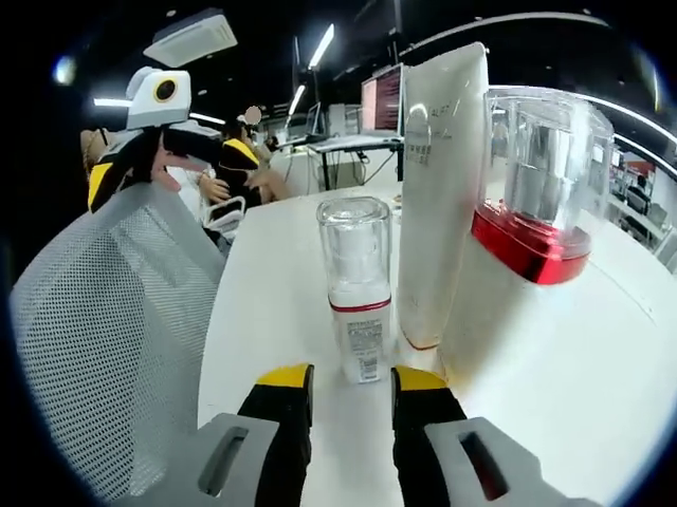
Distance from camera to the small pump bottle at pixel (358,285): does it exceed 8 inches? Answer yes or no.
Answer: No.
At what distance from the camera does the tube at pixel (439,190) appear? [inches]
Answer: 3.1
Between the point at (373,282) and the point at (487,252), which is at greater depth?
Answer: point at (373,282)
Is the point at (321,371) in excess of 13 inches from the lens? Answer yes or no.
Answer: No.
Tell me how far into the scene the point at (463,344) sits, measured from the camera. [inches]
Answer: 2.9
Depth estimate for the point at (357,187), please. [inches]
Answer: 23.4
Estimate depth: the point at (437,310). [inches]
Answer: 4.1
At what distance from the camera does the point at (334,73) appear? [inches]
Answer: 28.8
